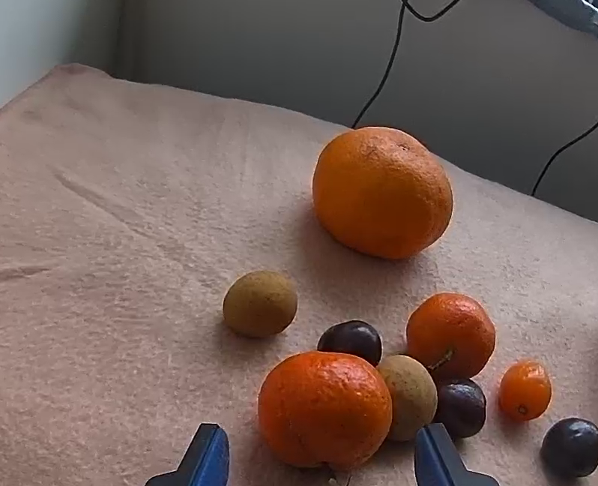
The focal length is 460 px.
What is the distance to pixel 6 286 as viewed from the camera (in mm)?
152

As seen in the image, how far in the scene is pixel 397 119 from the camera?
1.524 feet

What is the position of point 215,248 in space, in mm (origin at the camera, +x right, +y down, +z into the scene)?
(-37, 2, 200)

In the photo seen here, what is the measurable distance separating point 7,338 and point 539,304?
26.4cm

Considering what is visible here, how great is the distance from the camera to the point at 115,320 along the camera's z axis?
0.158 metres

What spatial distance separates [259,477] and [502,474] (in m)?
0.094

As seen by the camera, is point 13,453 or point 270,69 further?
point 270,69

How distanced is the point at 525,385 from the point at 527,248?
0.148m

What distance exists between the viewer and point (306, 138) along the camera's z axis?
0.304 metres

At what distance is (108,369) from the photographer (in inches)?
5.57

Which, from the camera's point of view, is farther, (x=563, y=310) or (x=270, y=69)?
(x=270, y=69)

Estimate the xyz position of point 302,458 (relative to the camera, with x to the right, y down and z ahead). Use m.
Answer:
(0.001, 0.062, 0.124)

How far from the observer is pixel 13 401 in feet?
0.394

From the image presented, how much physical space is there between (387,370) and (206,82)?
1.264 ft

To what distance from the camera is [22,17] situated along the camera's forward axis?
22.4 centimetres

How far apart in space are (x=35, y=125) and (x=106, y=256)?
12.2 centimetres

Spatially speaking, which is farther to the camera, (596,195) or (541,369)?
(596,195)

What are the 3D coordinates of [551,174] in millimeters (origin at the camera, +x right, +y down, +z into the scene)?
(302, -93, 495)

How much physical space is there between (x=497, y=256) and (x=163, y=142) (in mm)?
210

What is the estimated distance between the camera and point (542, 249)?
0.976 ft

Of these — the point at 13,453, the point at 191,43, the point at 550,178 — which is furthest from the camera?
the point at 550,178

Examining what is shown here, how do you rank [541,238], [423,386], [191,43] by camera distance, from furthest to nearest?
[191,43] → [541,238] → [423,386]

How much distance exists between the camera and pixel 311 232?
0.750ft
